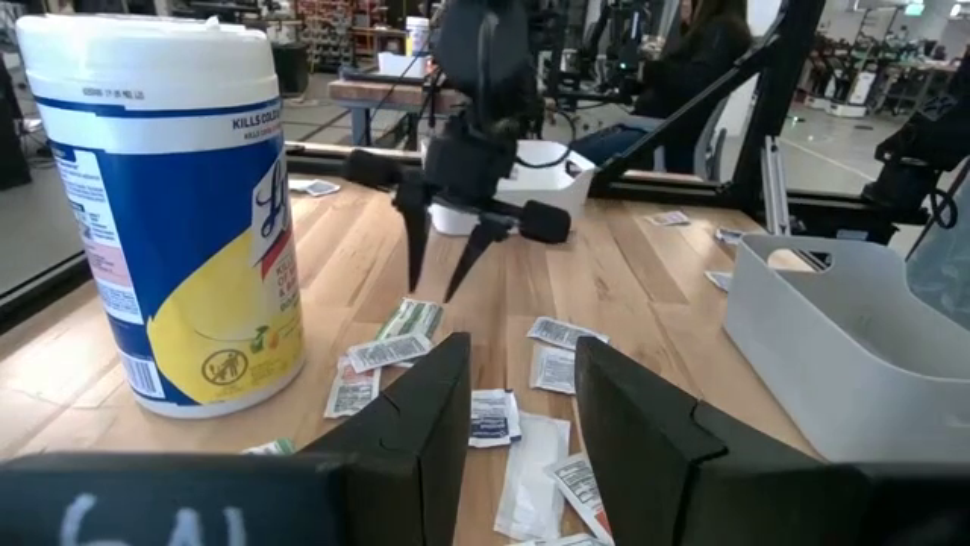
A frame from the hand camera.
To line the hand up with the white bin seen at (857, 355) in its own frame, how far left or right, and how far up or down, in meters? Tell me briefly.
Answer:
Go 0.194 metres right and 0.078 metres down.
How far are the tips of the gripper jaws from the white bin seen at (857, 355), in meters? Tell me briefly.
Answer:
0.254 metres from the fingertips.
